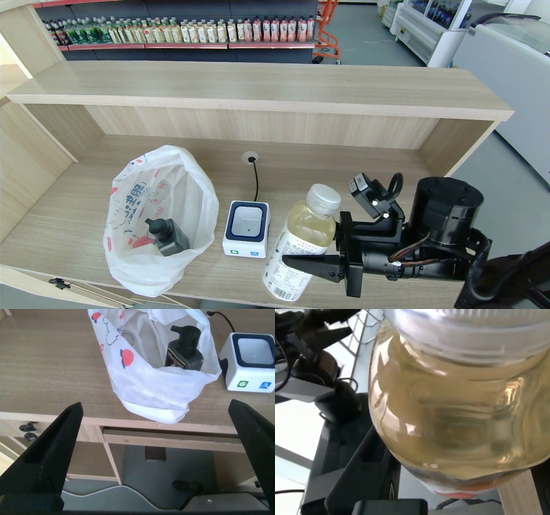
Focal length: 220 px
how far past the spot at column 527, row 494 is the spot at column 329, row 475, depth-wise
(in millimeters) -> 198mm
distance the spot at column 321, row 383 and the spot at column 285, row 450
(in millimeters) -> 1724mm
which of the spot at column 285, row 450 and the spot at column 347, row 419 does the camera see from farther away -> the spot at column 285, row 450
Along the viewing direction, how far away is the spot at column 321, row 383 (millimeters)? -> 464mm
